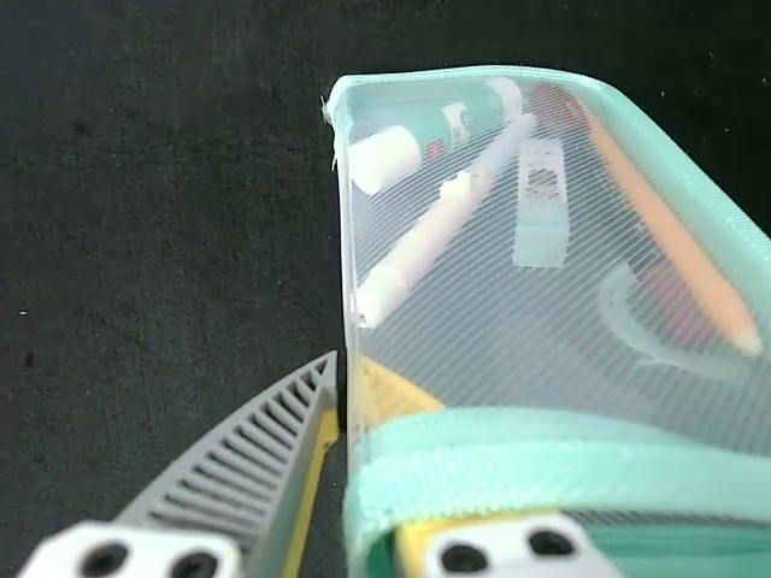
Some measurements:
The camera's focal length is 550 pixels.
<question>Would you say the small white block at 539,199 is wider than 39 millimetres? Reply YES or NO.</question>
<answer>NO</answer>
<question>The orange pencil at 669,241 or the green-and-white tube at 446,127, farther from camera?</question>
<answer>the green-and-white tube</answer>
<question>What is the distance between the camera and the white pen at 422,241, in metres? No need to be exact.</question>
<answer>0.22 metres</answer>
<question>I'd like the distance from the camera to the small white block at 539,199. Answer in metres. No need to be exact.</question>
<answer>0.23 metres</answer>
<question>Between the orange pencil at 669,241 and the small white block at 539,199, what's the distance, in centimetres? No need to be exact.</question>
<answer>5 centimetres</answer>
